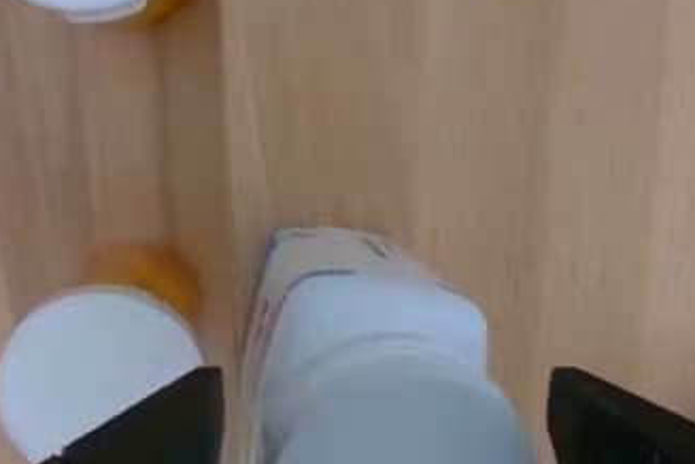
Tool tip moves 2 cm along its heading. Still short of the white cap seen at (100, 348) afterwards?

Yes

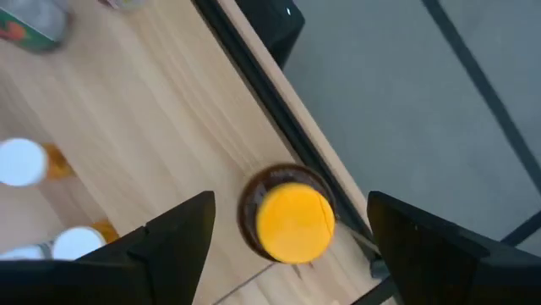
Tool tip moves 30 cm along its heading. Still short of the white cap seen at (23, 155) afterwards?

No

